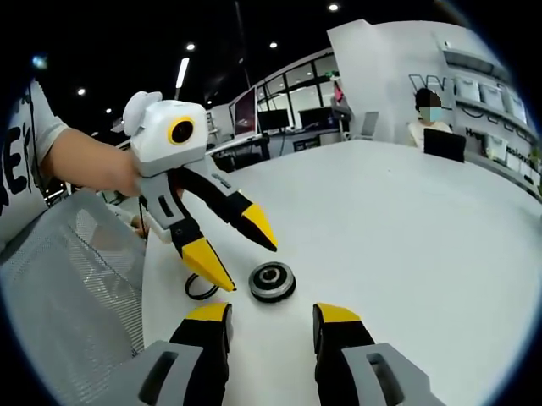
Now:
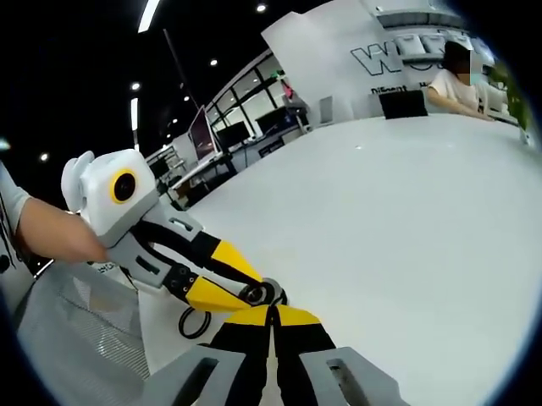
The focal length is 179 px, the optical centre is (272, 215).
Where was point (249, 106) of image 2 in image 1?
[296, 97]
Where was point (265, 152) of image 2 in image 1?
[299, 146]
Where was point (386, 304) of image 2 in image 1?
[379, 315]
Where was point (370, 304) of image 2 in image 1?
[366, 311]
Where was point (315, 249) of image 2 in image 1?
[331, 251]
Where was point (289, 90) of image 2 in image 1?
[339, 94]
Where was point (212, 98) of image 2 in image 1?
[262, 78]
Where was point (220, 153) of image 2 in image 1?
[259, 135]
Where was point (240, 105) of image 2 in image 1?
[287, 92]
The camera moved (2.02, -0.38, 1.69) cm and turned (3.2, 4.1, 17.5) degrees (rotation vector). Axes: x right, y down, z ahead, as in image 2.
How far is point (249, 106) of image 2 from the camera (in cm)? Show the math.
Same point in image 1: (296, 97)
Lens distortion: too large to triangulate
Depth by eye ≈ 351.6 cm
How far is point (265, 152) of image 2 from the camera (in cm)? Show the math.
Same point in image 1: (299, 146)
Lens distortion: small
Corrected for the turn = (299, 146) rotated by (-3.2, -4.1, -17.5) degrees = (266, 155)
Parallax in y = 155 − 152 = 3 px, too small to triangulate
Depth by eye ≈ 209.5 cm
